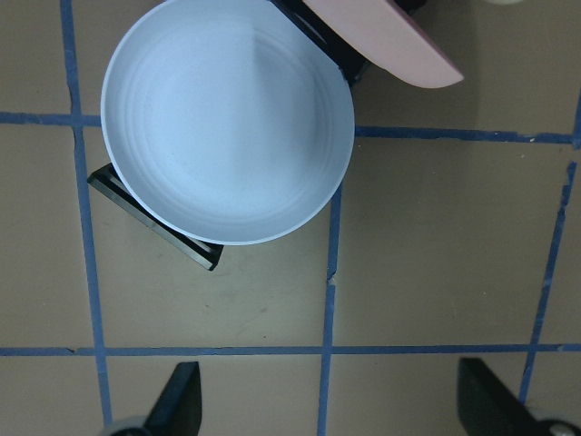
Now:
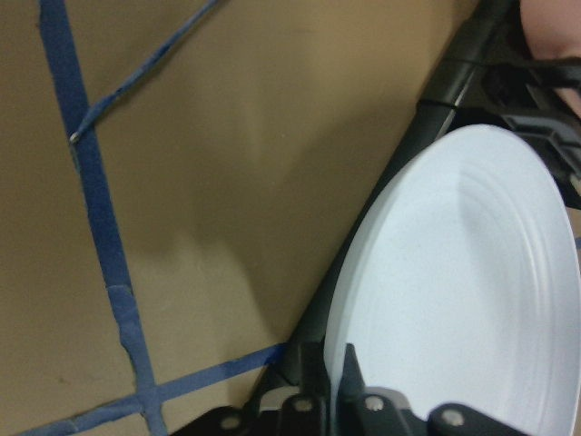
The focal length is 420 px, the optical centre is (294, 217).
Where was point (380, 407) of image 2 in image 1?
on the gripper
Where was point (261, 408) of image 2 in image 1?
on the gripper
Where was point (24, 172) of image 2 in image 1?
out of view
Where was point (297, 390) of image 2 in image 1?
on the gripper
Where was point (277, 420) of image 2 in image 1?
on the gripper
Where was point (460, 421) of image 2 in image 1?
on the gripper
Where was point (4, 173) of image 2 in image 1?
out of view
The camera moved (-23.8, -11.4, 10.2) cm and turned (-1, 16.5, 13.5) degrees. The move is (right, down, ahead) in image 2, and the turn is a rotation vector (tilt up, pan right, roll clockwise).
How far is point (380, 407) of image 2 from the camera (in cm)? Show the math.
Same point in image 1: it moves with the camera, so can't triangulate
Depth ≈ 11.2 cm
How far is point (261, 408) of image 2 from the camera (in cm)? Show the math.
Same point in image 1: it moves with the camera, so can't triangulate
Depth ≈ 12.0 cm
